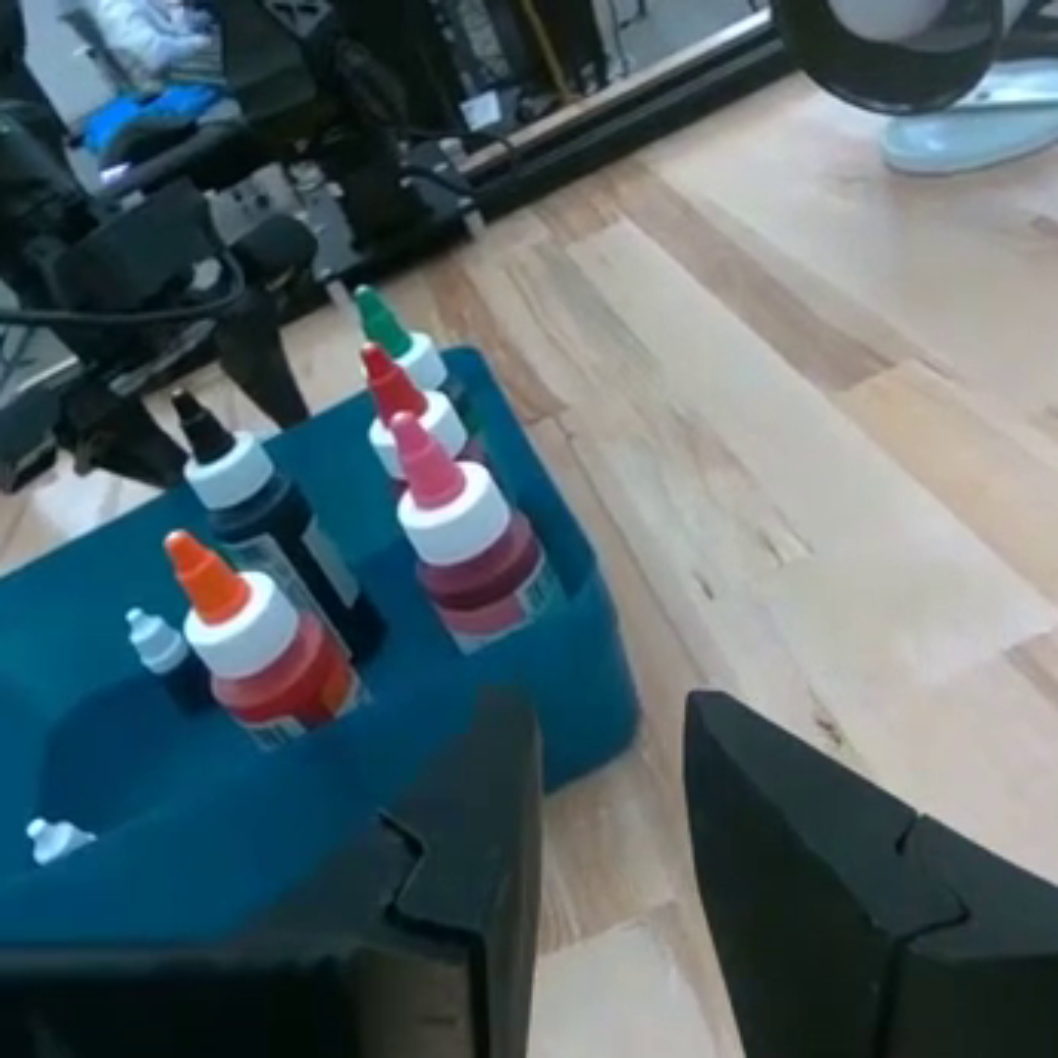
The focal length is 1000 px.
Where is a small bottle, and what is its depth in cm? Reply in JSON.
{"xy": [490, 582], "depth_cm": 25.7}
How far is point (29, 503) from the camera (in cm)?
64.7
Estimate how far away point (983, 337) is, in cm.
38.4
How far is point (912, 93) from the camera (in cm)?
46.1
